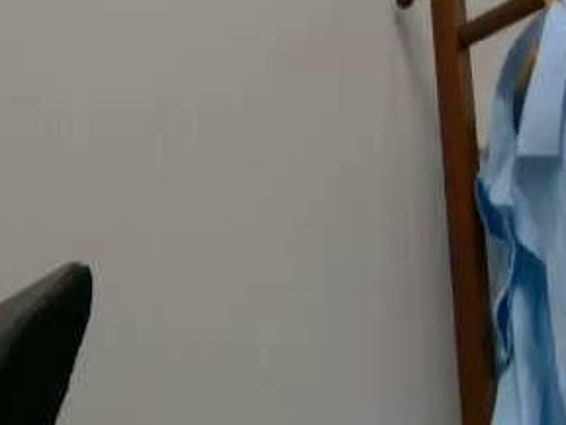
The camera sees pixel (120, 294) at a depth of 58 centimetres.
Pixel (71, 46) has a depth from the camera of 60 centimetres.
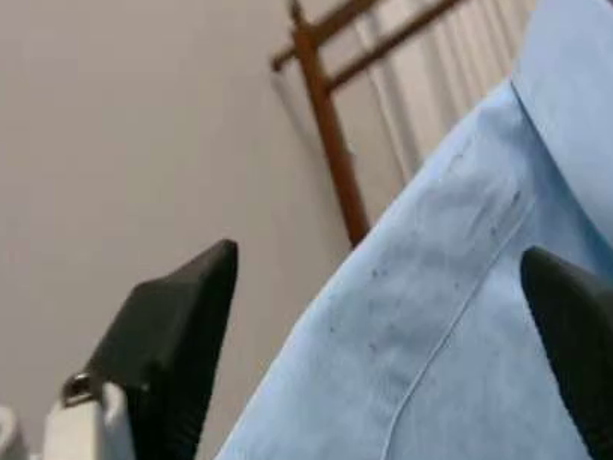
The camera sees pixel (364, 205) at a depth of 110 centimetres.
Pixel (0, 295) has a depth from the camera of 48 centimetres.
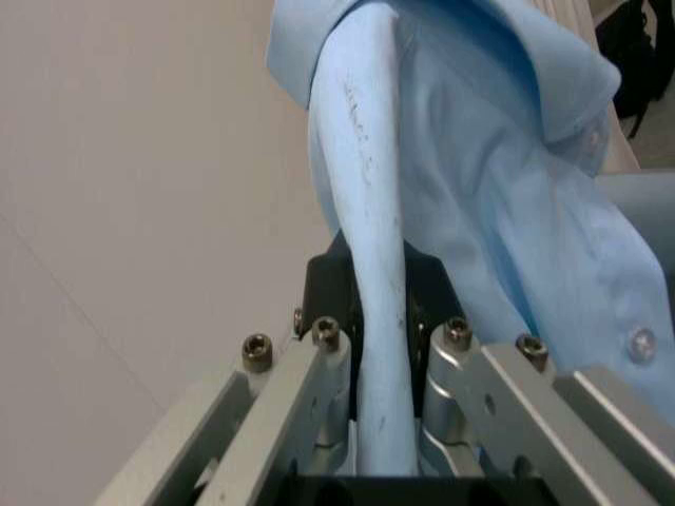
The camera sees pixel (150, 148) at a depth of 53 centimetres.
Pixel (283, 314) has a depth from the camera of 66 centimetres.
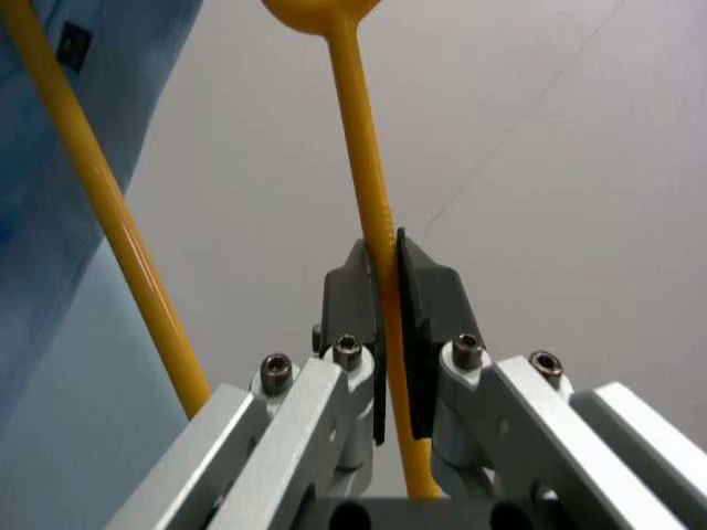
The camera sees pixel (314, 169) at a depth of 73 centimetres.
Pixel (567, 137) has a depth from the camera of 74 centimetres.
